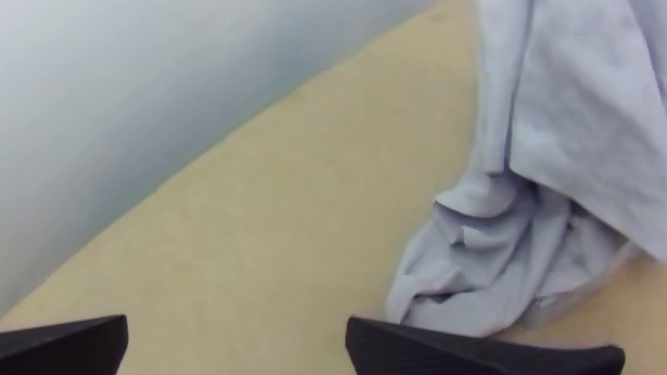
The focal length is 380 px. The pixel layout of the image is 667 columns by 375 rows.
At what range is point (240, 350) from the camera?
279mm

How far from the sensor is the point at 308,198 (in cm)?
37.6

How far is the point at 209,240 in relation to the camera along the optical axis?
1.215 ft

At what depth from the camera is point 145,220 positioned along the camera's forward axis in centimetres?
42.1

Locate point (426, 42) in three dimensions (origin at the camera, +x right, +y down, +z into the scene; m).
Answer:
(0.151, -0.218, 0.529)

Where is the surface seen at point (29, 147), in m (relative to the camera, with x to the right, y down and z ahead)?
(-0.431, -0.073, 0.411)

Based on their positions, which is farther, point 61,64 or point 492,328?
point 61,64

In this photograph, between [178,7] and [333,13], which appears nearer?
[178,7]

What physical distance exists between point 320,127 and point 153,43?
0.908 feet

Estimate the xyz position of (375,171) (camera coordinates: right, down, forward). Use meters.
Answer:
(0.043, -0.016, 0.379)

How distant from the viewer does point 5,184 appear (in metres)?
0.40

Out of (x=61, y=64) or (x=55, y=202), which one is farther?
(x=55, y=202)

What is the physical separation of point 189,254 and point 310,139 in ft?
0.63

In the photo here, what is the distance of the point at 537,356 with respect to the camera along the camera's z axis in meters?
0.05

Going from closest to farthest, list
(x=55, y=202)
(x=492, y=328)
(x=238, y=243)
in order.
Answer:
(x=492, y=328) → (x=238, y=243) → (x=55, y=202)

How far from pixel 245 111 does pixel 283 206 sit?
0.992 ft

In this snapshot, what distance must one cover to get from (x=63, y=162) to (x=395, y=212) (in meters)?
0.48

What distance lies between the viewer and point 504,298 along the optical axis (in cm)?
24.3

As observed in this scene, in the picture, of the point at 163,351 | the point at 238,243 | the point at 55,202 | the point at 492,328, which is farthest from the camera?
the point at 55,202

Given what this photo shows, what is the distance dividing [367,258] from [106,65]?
436mm

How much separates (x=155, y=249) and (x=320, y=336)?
0.732ft

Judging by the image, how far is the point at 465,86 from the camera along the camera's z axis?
0.44 meters

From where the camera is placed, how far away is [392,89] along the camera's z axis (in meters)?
0.47
